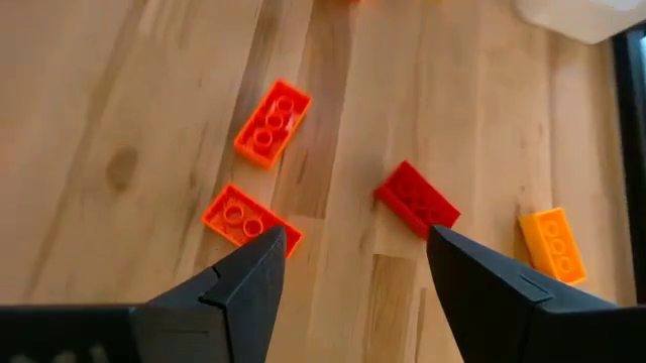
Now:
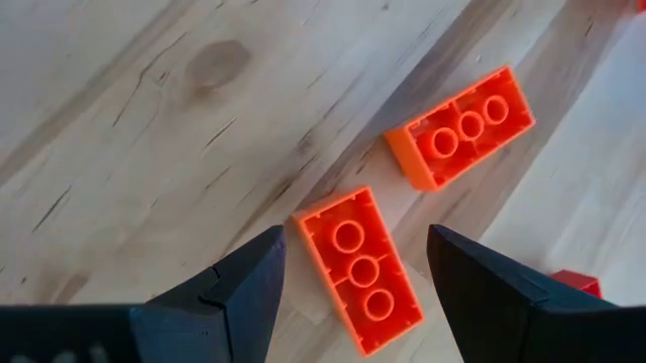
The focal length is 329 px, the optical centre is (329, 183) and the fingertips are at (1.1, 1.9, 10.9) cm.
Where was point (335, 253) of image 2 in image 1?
[230, 225]
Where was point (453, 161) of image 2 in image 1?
[275, 144]
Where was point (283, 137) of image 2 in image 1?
[178, 184]
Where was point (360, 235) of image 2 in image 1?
[240, 209]
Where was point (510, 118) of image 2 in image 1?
[296, 103]
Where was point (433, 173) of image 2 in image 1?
[268, 158]
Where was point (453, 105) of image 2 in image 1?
[258, 114]
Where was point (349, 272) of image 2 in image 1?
[245, 231]
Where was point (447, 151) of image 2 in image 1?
[268, 141]
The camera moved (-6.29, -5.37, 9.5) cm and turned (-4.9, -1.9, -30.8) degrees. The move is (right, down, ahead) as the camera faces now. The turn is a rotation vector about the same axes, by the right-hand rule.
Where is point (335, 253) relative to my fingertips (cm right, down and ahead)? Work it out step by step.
Same point in image 1: (230, 225)
Lens distortion: small
Without the rotation = (230, 225) rotated by (4.9, 1.9, 30.8) degrees = (241, 145)
Shift in y = 145 - 253 = -108 px
Pixels from centre = 145 - 183 = -38 px
Depth = (focal length * move down - pixels from centre * move ahead) / shift = (329 * (-5.37) - (-38) * 9.5) / (-108) = (-1766.73 - (-361)) / (-108) = -1405.73 / (-108) = 13.0 cm
Right of the camera = (x - centre x) * depth / focal length = (335 - 329) * 13.0 / 329 = 0.2 cm
Down from the camera = (y - centre y) * depth / focal length = (253 - 183) * 13.0 / 329 = 2.8 cm
Offset = (right, down, depth) - fingertips = (0.2, 2.8, 13.0) - (1.1, 1.9, 10.9) = (-0.9, 0.9, 2.1) cm
Between the fingers? no
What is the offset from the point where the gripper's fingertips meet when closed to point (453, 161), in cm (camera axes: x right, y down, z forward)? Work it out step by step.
Same point in image 1: (275, 144)
Lens distortion: small
Without the rotation = (275, 144) rotated by (4.9, 1.9, 30.8) degrees = (320, 97)
Shift in x = 320 - 453 = -133 px
Pixels from centre = 320 - 329 = -9 px
Depth = (focal length * move right - pixels from centre * move ahead) / shift = (329 * (-6.29) - (-9) * 9.5) / (-133) = (-2069.41 - (-85.5)) / (-133) = -1983.91 / (-133) = 14.9 cm
Right of the camera = (x - centre x) * depth / focal length = (453 - 329) * 14.9 / 329 = 5.6 cm
Down from the camera = (y - centre y) * depth / focal length = (161 - 183) * 14.9 / 329 = -1.0 cm
Offset = (right, down, depth) - fingertips = (5.6, -1.0, 14.9) - (1.1, 1.9, 10.9) = (4.5, -2.9, 4.0) cm
Between the fingers? no
